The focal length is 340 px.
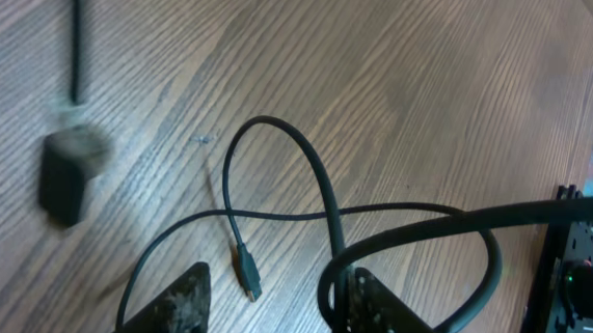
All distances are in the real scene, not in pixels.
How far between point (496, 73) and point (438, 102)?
0.143m

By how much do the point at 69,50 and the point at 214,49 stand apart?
0.107 meters

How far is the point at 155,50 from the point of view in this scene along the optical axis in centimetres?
26.0

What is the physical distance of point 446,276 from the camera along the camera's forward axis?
377mm

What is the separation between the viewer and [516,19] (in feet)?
1.751

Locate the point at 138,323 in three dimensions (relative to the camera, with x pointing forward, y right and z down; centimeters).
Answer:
(6.0, -2.9, 2.9)

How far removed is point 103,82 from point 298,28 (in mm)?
184

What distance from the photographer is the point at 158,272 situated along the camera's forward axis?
23.9 cm

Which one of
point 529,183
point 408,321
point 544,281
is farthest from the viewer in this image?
point 529,183

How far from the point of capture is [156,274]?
239 mm

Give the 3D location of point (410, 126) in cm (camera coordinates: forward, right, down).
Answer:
(38.4, 12.8, -4.6)

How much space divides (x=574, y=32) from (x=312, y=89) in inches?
23.70

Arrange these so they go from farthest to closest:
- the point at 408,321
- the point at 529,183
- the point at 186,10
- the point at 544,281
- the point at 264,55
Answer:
the point at 529,183
the point at 544,281
the point at 264,55
the point at 186,10
the point at 408,321

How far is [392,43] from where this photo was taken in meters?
0.390

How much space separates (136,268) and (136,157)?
0.079 metres

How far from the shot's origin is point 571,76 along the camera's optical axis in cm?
59.4

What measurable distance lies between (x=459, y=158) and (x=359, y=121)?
154mm

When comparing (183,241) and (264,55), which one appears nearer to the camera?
(183,241)

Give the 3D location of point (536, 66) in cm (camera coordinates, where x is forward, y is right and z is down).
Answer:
(54.2, 38.0, -15.8)

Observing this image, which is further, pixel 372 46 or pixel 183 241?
pixel 372 46

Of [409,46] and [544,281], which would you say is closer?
[409,46]

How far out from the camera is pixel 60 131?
22.2 centimetres

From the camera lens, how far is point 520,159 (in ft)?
1.579
